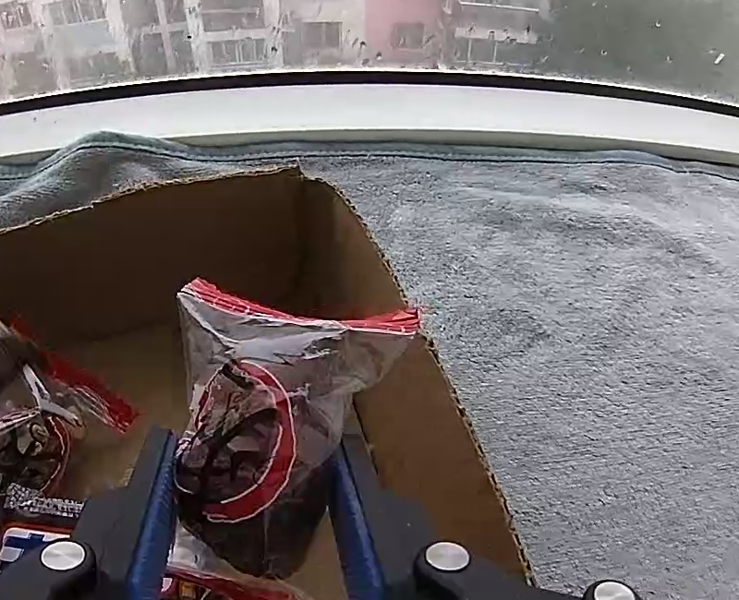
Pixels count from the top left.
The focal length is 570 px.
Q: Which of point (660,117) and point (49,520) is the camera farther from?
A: point (660,117)
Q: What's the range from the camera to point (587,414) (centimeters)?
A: 22
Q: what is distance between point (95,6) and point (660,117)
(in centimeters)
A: 36
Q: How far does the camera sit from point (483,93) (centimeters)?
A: 32
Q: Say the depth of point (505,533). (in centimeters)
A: 12
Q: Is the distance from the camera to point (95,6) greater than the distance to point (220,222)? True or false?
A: True
